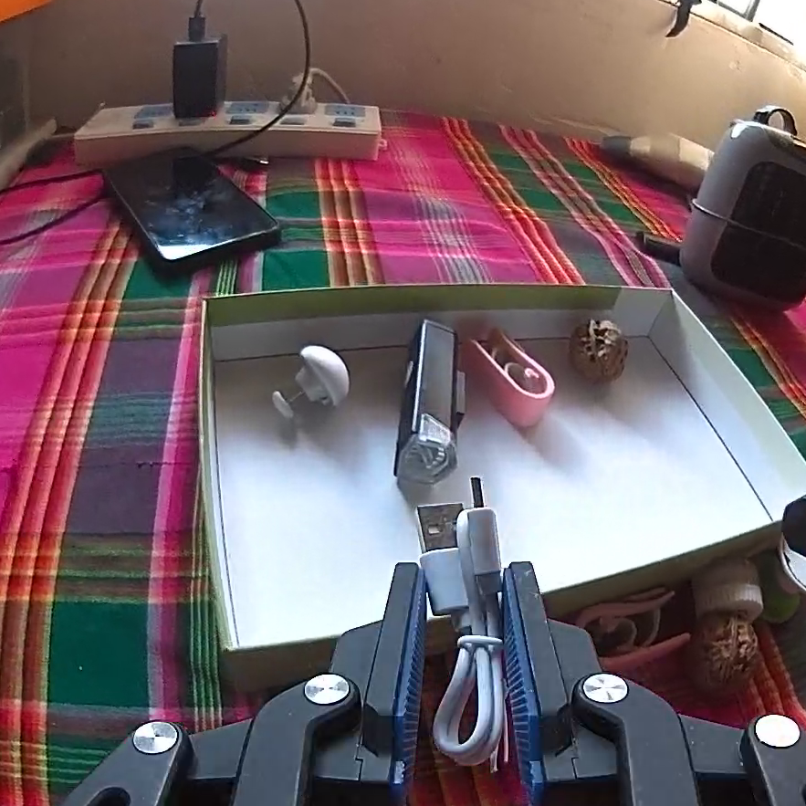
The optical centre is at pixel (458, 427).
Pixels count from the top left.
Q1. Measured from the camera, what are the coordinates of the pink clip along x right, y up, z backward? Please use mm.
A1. 25, 22, -245

